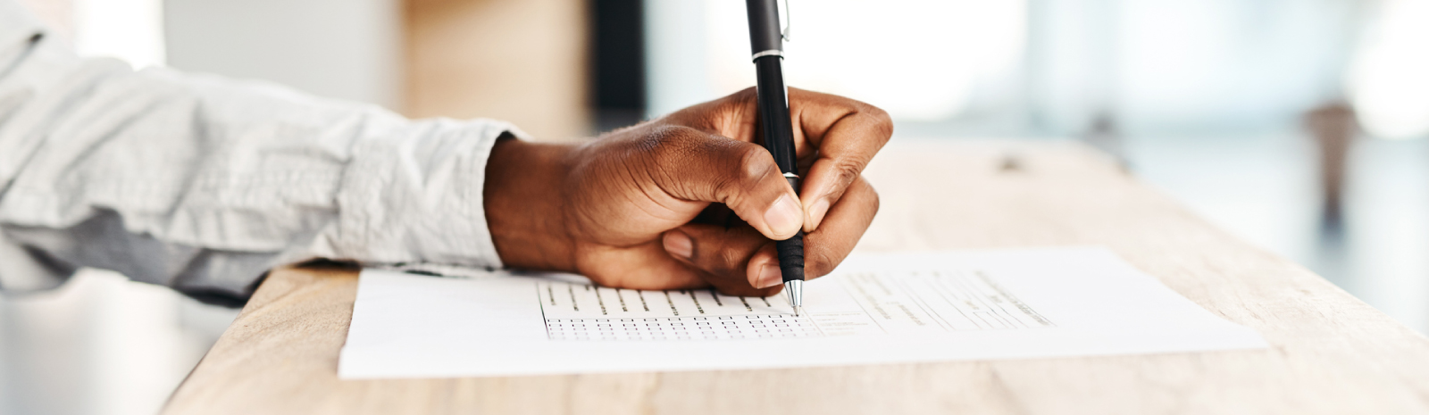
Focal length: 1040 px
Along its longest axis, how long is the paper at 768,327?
Best guess, 285mm.
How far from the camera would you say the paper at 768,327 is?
Around 323mm.
